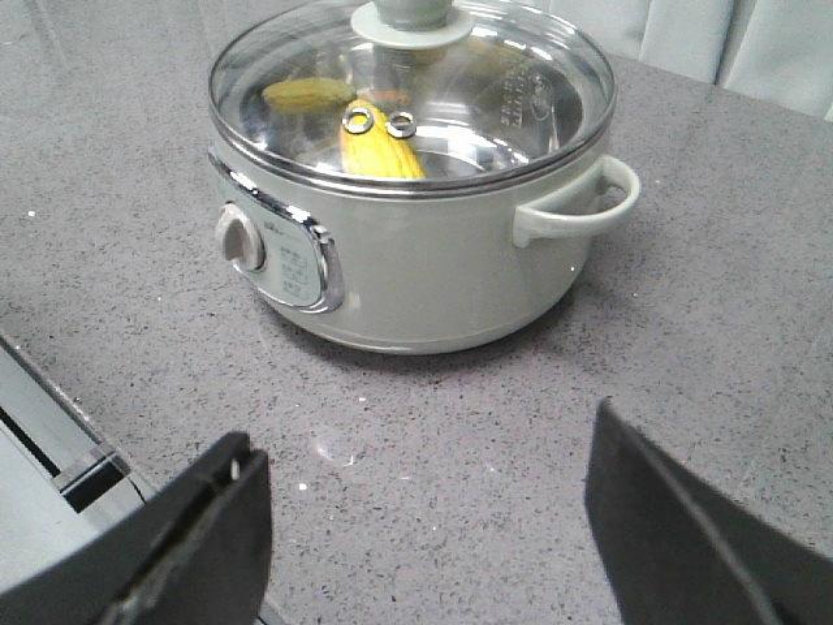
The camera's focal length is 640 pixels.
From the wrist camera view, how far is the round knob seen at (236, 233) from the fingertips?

Approximately 264 millimeters.

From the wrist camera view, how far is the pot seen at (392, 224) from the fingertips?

Approximately 206 millimeters.

